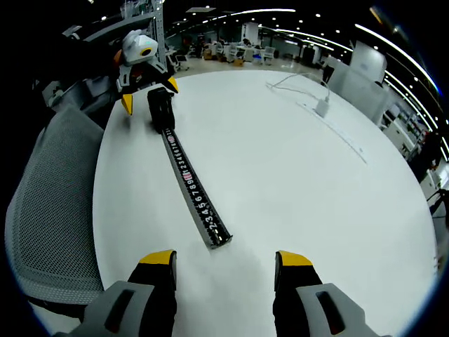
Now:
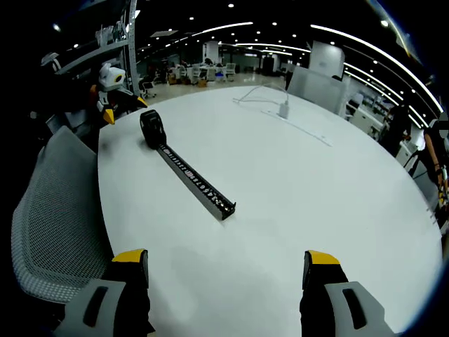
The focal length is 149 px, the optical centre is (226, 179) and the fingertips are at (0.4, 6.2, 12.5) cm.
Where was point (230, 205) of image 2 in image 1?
[226, 234]
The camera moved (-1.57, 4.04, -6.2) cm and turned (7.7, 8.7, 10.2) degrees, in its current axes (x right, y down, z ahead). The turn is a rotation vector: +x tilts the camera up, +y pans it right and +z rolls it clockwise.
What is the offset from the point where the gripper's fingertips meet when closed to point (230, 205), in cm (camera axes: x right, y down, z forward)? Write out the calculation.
Match in image 1: (226, 234)
Lens distortion: small
With the camera's turn undone = (226, 234) rotated by (-7.7, -8.7, -10.2) degrees = (215, 260)
Parallax in y = 260 − 205 = 55 px
Pixels from centre = 260 − 179 = 81 px
Depth = (focal length × move down − pixels from centre × move ahead) / parallax = (149 × 4.04 − 81 × (-6.2)) / 55 = (601.96 − (-502.2)) / 55 = 1104.16 / 55 = 20.1 cm
Right of the camera = (x − centre x) × depth / focal length = (230 − 226) × 20.1 / 149 = 0.5 cm
Down from the camera = (y − centre y) × depth / focal length = (205 − 179) × 20.1 / 149 = 3.5 cm
Offset = (right, down, depth) − fingertips = (0.5, 3.5, 20.1) − (0.4, 6.2, 12.5) = (0.1, -2.7, 7.6) cm
Is that point where the fingertips would close? no
